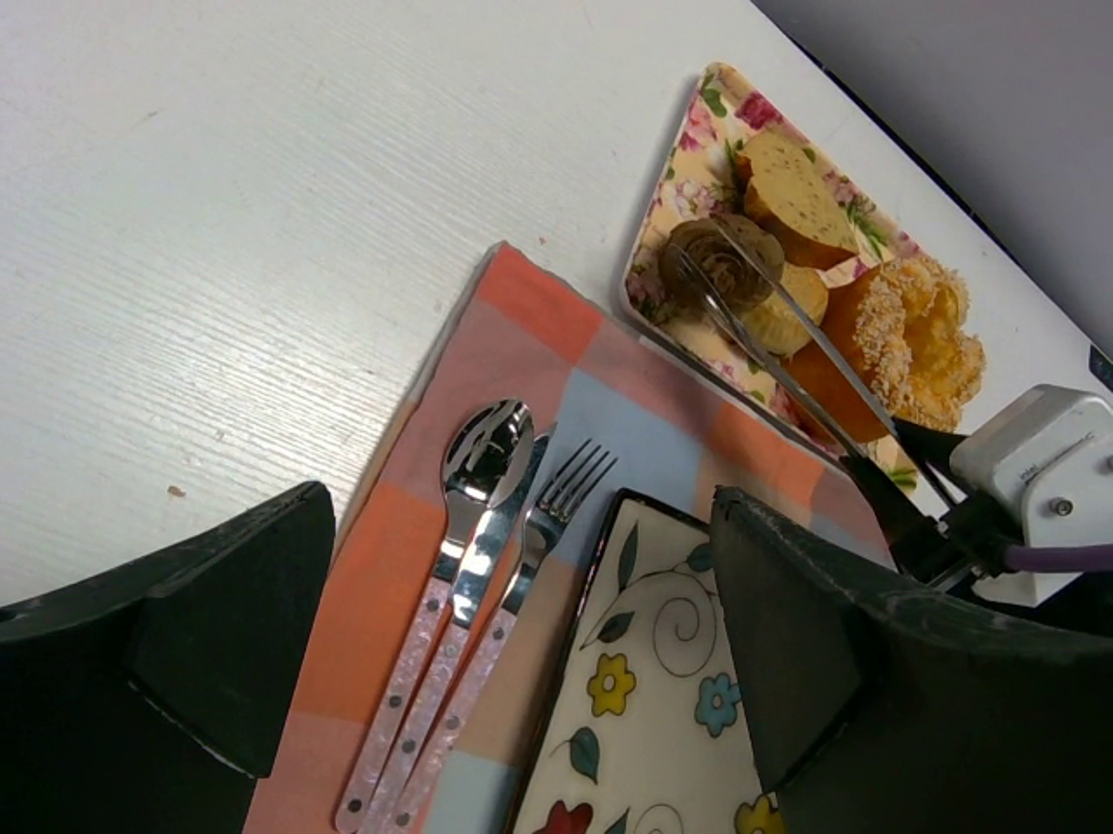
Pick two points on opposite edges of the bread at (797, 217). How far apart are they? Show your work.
Real size ≈ 10.1 cm
Opposite edges: (749, 141), (829, 268)
Size in the image = √((829 − 749)² + (268 − 141)²) = 150 px
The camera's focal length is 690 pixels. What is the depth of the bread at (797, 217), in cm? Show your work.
Depth = focal length × real size / size in the image = 690 × 10.1 / 150 = 46.5 cm
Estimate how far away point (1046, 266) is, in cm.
68.3
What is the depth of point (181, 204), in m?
0.30
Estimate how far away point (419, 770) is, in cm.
31.5
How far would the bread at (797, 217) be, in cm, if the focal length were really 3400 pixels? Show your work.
Depth = focal length × real size / size in the image = 3400 × 10.1 / 150 = 228.9 cm
